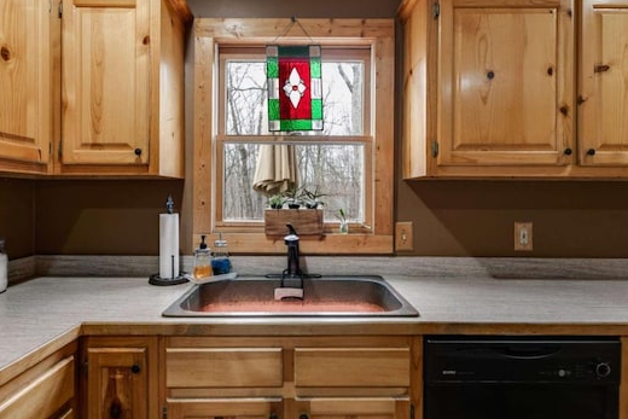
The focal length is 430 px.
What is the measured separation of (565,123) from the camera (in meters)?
1.75

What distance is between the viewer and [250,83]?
2.20m

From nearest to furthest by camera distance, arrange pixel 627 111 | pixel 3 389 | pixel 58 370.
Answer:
1. pixel 3 389
2. pixel 58 370
3. pixel 627 111

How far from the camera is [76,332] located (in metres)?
1.29

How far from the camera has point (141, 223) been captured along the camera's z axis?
2054 mm

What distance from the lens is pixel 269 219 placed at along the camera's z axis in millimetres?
2063

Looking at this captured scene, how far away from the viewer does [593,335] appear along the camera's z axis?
1.43 meters

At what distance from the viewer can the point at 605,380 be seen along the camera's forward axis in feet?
4.66

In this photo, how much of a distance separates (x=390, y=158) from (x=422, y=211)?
0.30 m

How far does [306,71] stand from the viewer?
205 centimetres

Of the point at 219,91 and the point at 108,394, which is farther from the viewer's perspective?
the point at 219,91

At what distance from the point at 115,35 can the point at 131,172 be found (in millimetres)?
539

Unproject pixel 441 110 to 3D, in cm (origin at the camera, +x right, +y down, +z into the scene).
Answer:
(50, -39, 172)

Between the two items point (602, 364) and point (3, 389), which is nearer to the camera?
point (3, 389)

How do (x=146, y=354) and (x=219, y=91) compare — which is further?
(x=219, y=91)

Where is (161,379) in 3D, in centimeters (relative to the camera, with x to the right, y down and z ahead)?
(-48, 54, 137)

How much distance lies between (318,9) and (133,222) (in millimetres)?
1360

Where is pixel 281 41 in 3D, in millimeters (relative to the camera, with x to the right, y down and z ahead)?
(-157, -816, 2078)

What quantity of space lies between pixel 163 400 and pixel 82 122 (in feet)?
3.54

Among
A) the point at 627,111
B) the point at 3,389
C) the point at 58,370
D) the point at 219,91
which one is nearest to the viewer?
the point at 3,389

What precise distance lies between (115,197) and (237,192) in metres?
0.59

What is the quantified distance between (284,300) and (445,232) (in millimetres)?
834

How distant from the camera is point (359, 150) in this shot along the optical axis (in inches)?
87.6
